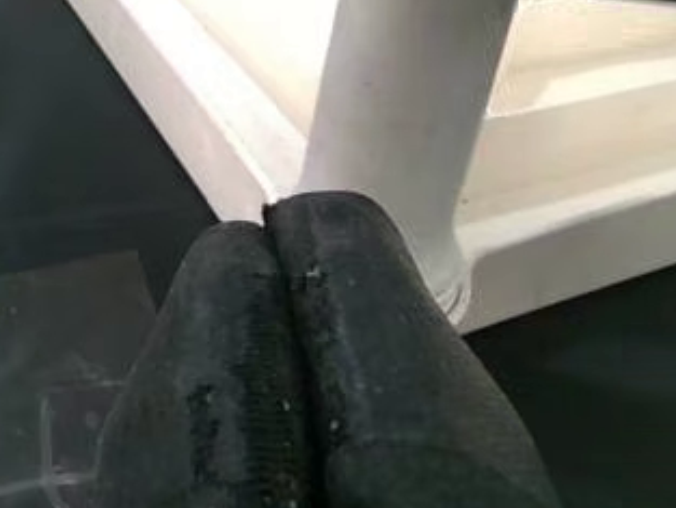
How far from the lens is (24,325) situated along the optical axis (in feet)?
0.77

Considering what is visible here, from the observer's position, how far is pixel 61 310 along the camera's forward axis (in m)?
0.24

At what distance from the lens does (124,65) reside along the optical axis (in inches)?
12.09

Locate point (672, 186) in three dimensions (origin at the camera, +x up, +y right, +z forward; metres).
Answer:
(0.020, 0.094, 0.262)

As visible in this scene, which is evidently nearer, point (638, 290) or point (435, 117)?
point (435, 117)

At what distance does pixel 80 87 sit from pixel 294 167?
0.15 m

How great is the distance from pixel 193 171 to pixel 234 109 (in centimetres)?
2.8

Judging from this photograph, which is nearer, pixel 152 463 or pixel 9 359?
pixel 152 463

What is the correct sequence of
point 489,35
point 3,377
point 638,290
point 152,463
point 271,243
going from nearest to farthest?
point 152,463 → point 271,243 → point 489,35 → point 3,377 → point 638,290

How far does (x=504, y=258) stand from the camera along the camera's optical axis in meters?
0.23

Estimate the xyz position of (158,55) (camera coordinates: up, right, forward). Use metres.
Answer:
(0.065, -0.058, 0.277)

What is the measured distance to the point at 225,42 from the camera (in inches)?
11.73

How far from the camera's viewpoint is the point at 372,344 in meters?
0.07

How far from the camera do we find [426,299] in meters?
0.08

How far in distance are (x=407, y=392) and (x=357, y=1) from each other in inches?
4.27

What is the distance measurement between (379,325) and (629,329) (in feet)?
0.71

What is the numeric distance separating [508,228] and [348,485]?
17.8 centimetres

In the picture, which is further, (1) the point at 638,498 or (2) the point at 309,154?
(1) the point at 638,498

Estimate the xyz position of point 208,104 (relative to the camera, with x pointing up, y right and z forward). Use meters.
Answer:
(0.043, -0.037, 0.251)

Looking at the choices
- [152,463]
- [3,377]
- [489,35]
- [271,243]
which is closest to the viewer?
[152,463]

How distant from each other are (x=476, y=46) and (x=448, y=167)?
0.03 metres

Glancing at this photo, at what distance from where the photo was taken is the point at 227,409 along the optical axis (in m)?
0.06

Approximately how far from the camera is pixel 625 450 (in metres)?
0.24
